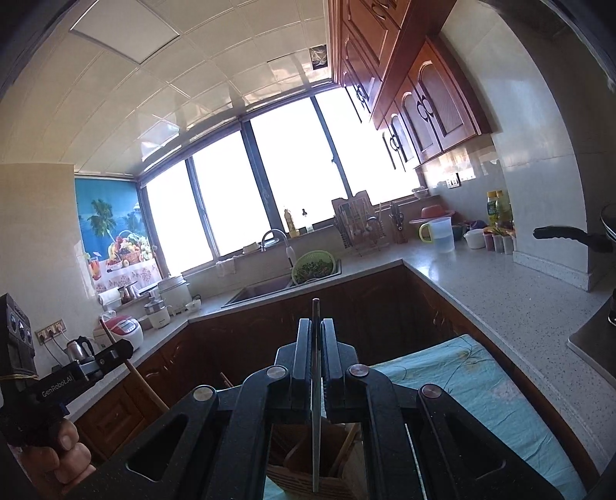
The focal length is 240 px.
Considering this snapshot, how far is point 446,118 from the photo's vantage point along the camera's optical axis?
2.232 ft

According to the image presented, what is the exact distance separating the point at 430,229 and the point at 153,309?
1.758 m

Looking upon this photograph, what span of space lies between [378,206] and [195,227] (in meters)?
1.634

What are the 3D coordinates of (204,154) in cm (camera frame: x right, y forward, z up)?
(-101.1, 188.0, 101.7)

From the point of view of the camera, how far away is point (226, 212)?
196.8 cm

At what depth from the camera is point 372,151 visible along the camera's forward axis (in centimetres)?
173.5

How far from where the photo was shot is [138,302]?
1.495m

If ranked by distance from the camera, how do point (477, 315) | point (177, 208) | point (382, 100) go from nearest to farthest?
point (477, 315), point (382, 100), point (177, 208)

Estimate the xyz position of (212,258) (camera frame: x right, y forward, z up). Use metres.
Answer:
(-0.914, 2.039, 0.047)

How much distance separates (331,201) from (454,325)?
4.098 feet

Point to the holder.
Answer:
(293,481)

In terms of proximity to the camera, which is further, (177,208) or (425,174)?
(177,208)

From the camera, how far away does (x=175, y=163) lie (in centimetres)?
187.2

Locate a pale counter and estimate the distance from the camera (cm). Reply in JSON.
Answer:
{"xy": [501, 285], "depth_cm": 52.9}

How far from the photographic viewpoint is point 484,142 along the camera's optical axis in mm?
674

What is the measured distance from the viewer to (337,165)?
1790 millimetres

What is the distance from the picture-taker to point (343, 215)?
60.13 inches

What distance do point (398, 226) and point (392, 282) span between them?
0.470 metres

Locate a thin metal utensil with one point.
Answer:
[316,423]

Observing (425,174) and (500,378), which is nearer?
(500,378)
